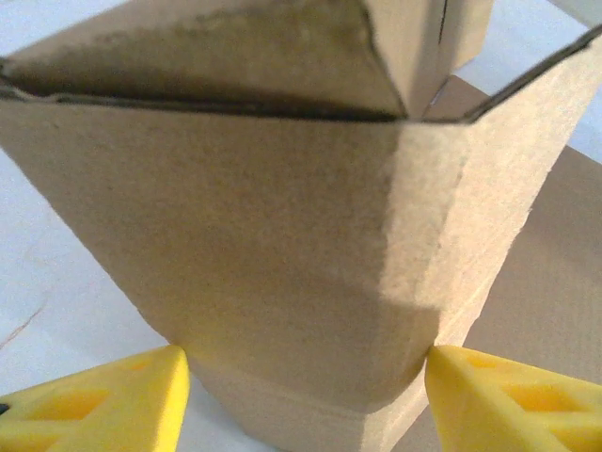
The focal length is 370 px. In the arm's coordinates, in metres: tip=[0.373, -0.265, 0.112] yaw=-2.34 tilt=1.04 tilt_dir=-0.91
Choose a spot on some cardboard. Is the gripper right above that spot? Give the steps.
Cardboard: at (304, 242)
Going straight down, the gripper lands at: (307, 363)
Error right in the image ≈ -0.013 m
Error up in the image ≈ 0.005 m
Image right, in the arm's axes = (cos(yaw), sin(yaw)) = (cos(-2.34), sin(-2.34)) = (-0.696, -0.718)
Image up, in the arm's axes = (-sin(yaw), cos(yaw)) = (0.718, -0.696)
Move = error right * image right + error up * image up = -0.013 * (-0.696, -0.718) + 0.005 * (0.718, -0.696) = (0.013, 0.006) m
Target = tip + move = (0.373, -0.265) + (0.013, 0.006) = (0.386, -0.259) m
Distance to move = sqrt(0.013^2 + 0.006^2) = 0.014 m
Lined up (within 0.02 m)? 0.014 < 0.02, so yes
